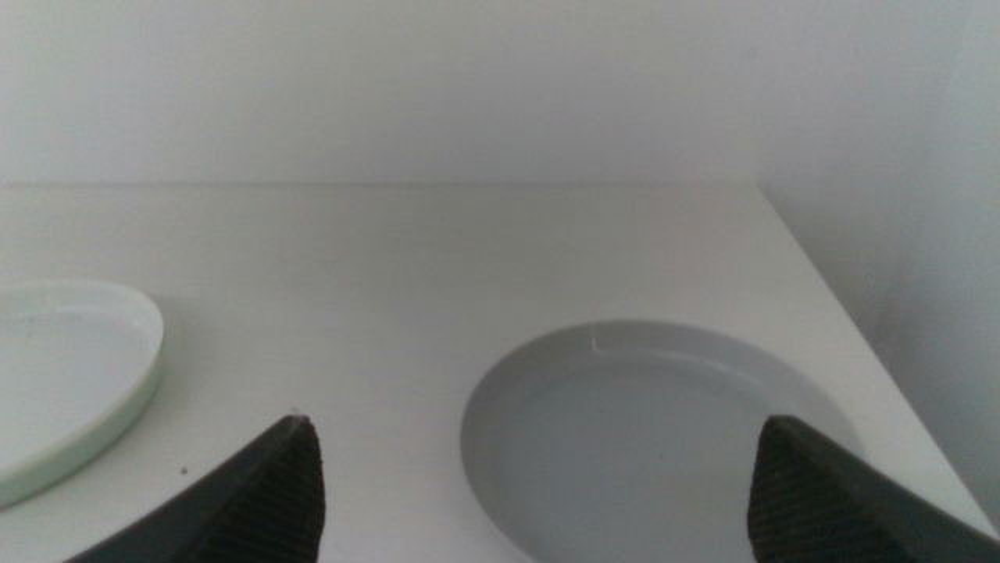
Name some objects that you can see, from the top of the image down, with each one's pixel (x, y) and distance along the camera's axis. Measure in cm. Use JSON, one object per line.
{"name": "white plate", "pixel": [78, 358], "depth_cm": 40.7}
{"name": "white plate", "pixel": [613, 441], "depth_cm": 35.0}

